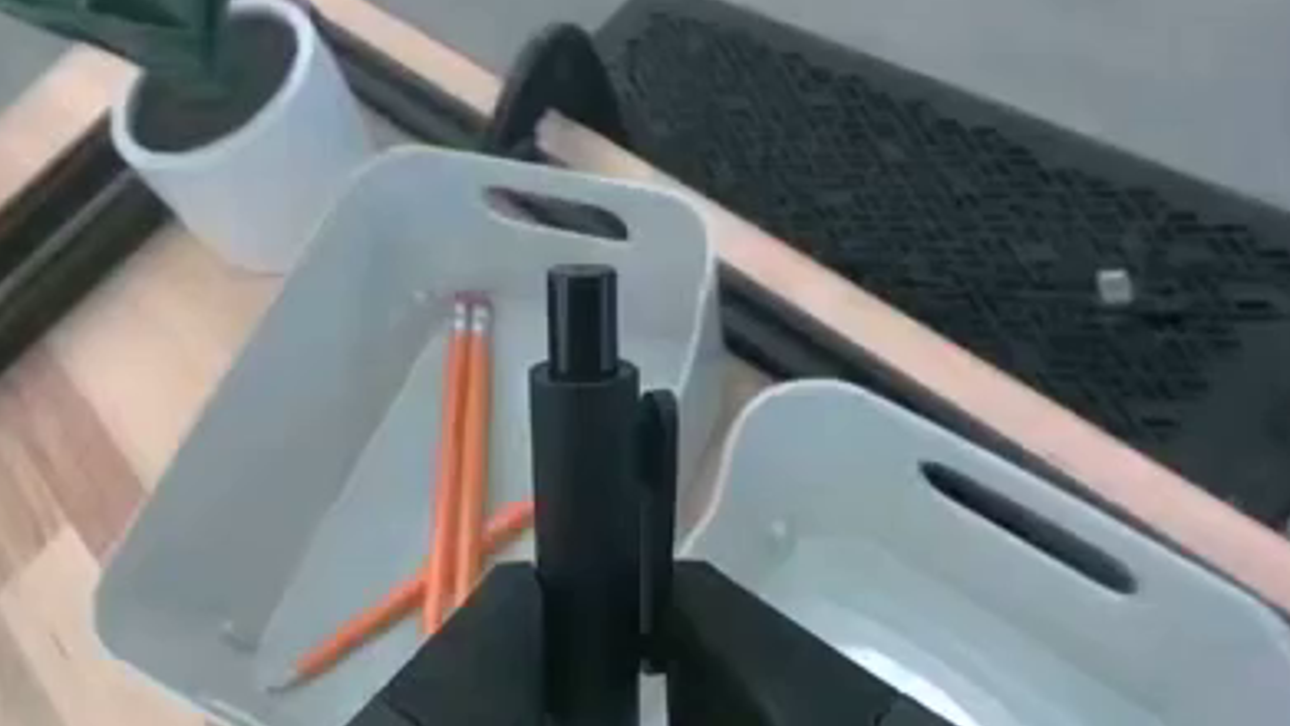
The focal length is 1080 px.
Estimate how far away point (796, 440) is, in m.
0.294
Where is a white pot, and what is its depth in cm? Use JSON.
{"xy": [249, 189], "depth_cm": 43.8}
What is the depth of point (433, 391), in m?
0.414
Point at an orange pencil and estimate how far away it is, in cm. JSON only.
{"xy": [506, 526], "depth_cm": 37.2}
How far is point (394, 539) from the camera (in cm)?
39.0
